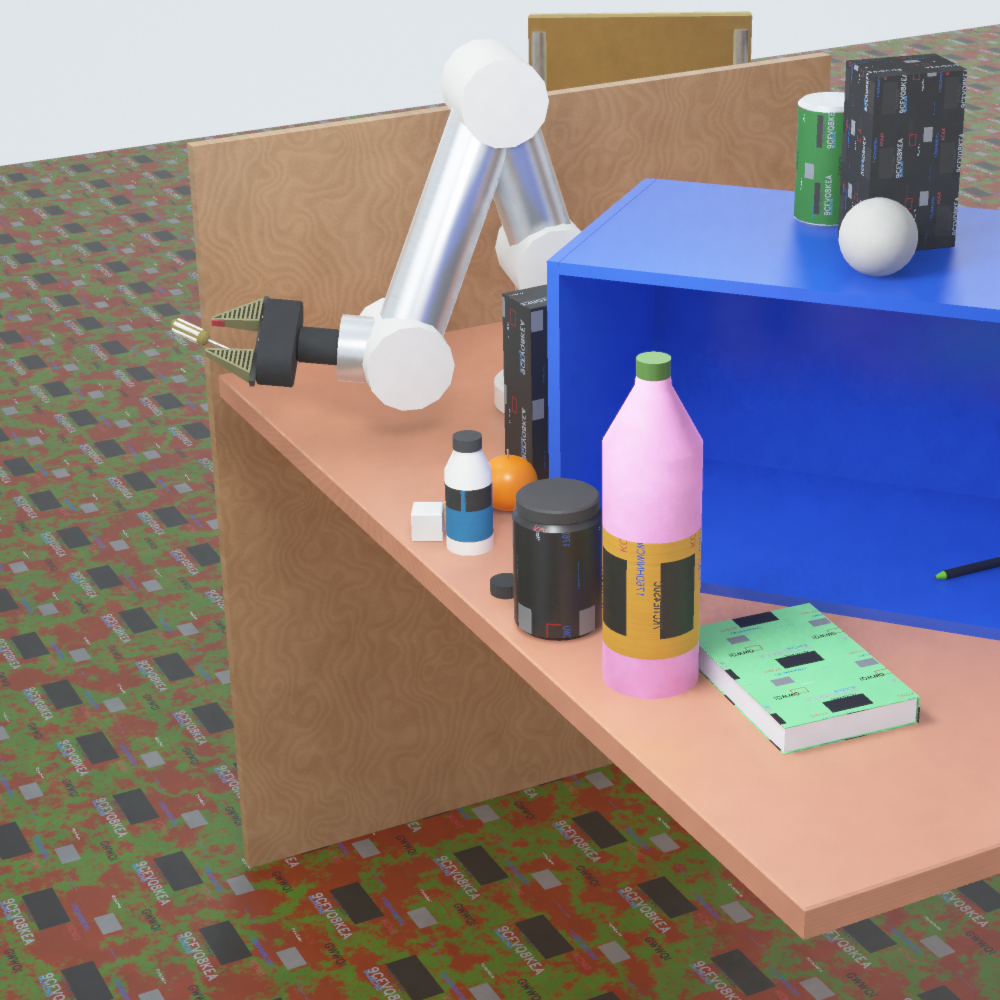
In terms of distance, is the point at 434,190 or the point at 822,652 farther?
the point at 434,190

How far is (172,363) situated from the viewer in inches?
189.70

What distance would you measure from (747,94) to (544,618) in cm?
113.5

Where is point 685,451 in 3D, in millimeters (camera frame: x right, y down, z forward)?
(159, -42, 1859)

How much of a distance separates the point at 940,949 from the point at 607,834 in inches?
19.88

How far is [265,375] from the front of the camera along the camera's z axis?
242.9 centimetres

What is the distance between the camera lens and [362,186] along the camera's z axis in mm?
2703

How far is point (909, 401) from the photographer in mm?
2291

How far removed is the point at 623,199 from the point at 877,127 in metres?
0.32

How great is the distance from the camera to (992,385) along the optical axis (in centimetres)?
224.9

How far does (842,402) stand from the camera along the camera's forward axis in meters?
2.32

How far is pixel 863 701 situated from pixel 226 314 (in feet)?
3.12

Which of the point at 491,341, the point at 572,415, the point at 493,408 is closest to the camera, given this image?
the point at 572,415

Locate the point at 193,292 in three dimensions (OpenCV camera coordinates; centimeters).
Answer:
(-74.6, -50.5, 526.1)

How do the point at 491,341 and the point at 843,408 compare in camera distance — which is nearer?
the point at 843,408

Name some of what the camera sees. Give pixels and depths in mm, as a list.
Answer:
- screwdriver [192,332]: 2457 mm
- bottle [651,539]: 1881 mm

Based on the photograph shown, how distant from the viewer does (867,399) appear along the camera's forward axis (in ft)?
7.57

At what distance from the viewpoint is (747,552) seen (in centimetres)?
218.9
